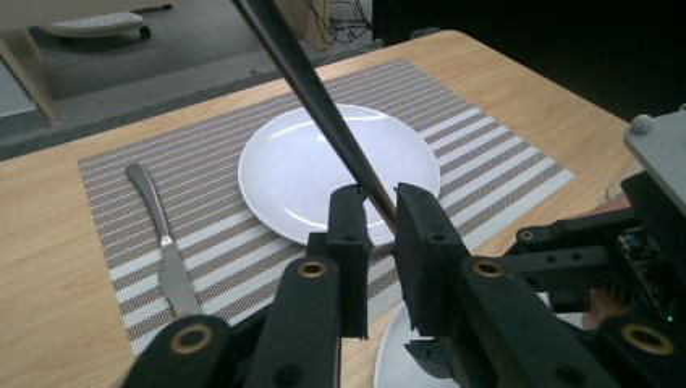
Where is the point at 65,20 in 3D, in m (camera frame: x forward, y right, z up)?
(1.111, -0.889, 0.554)

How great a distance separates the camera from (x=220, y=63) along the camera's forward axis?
1.58 m

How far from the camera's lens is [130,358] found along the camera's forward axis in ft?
0.79

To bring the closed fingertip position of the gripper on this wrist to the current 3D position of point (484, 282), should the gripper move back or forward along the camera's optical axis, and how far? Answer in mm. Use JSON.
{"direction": "back", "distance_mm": 48}

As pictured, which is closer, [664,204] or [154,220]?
[664,204]

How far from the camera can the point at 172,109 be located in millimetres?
1347

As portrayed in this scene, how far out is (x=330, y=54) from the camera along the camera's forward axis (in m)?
1.69

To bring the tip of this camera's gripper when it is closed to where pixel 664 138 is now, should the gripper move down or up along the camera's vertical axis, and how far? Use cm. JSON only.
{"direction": "up", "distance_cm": 2.5}

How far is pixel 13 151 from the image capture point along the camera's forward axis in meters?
1.15

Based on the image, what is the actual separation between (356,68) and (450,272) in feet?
1.56

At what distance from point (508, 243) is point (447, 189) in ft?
0.26

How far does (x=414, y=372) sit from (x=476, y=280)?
20.4 centimetres

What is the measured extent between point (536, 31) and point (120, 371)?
3.938 feet

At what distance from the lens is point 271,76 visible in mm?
1540

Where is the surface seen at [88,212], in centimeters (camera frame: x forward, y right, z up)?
(31.7, -23.4, -1.7)

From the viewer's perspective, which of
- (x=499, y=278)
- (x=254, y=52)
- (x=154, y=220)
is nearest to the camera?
(x=499, y=278)

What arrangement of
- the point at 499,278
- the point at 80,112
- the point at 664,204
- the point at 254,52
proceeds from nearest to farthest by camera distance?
1. the point at 499,278
2. the point at 664,204
3. the point at 80,112
4. the point at 254,52

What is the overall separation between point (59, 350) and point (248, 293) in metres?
0.13

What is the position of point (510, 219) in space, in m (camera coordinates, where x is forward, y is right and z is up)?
(0.346, 0.164, -0.025)

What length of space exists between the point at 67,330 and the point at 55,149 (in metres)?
0.21

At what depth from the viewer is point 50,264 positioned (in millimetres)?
283

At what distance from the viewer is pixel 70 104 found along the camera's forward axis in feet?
4.34

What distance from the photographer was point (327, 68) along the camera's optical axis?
504mm

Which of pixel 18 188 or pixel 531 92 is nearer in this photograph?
pixel 18 188

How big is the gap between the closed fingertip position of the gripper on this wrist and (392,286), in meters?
0.19

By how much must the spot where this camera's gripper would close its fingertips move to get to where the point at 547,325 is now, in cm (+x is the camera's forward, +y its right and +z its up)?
(-6.0, 2.2, -1.3)

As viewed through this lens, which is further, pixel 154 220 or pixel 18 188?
pixel 18 188
